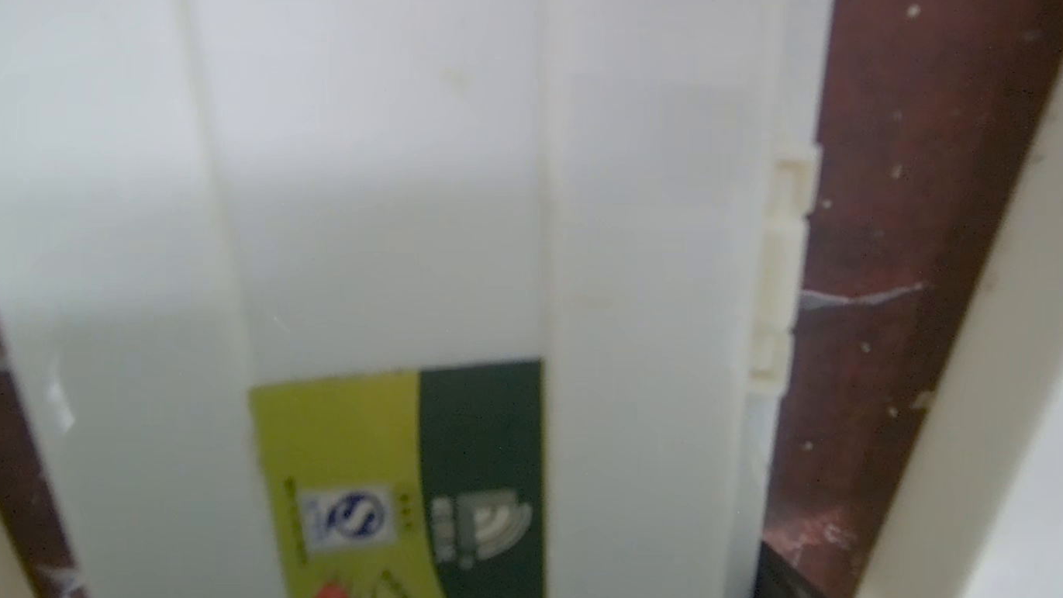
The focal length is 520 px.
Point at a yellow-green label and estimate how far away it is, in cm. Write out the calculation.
Position in the image: (403, 460)
Edges: (283, 566), (544, 547)
Apparent span = √((544 − 283)² + (566 − 547)²) = 262 px
Actual span ≈ 3.0 cm
Distance from the camera = focal length × actual span ÷ apparent span = 520 × 3.0 ÷ 262 = 6.0 cm
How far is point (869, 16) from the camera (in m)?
0.08
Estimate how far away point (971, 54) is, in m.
0.08
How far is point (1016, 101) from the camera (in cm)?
8.5
